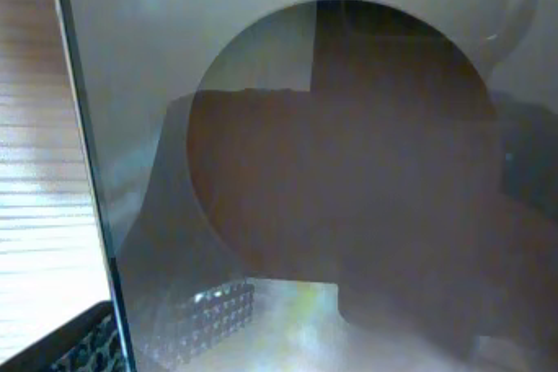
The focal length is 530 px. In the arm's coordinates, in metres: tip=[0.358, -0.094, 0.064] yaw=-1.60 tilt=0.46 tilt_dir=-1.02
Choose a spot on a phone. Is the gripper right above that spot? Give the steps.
Phone: at (351, 15)
Going straight down, the gripper lands at: (348, 334)
Gap right in the image: about -0.005 m
Gap up in the image: about 0.056 m
Image right, in the arm's axes = (cos(yaw), sin(yaw)) = (cos(-1.60), sin(-1.60)) = (-0.029, -1.000)
Image up, in the arm's axes = (-sin(yaw), cos(yaw)) = (1.000, -0.029)
Move = gap right * image right + gap up * image up = -0.005 * (-0.029, -1.000) + 0.056 * (1.000, -0.029) = (0.056, 0.003) m
Target = tip + move = (0.358, -0.094) + (0.056, 0.003) = (0.414, -0.091) m
Length of the move = sqrt(0.056^2 + 0.003^2) = 0.056 m
Lined up (within 0.02 m)? 0.056 >= 0.02, so no
